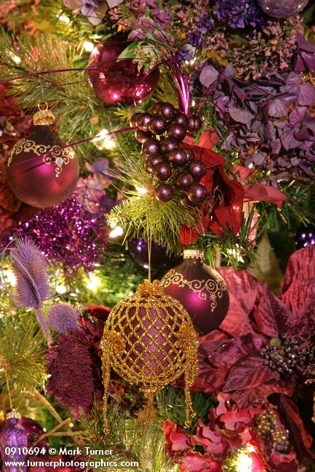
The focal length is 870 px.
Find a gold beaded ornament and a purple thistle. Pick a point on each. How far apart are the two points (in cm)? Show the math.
Gold beaded ornament: pixel (149, 346), depth ≈ 82.2 cm
Purple thistle: pixel (30, 278), depth ≈ 91.6 cm
Offset in the image plane ≈ 13.9 cm
Depth offset = 91.6 - 82.2 = 9.4 cm
Distance = sqrt(offset in the image plane^2 + depth offset^2) = sqrt(13.9^2 + 9.4^2) = 16.8 cm
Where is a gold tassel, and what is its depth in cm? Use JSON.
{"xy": [190, 365], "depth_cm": 85.5}
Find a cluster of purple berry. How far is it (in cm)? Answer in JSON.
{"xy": [170, 152], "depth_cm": 83.5}
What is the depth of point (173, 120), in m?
0.856
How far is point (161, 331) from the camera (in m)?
0.823
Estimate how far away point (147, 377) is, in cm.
82.7
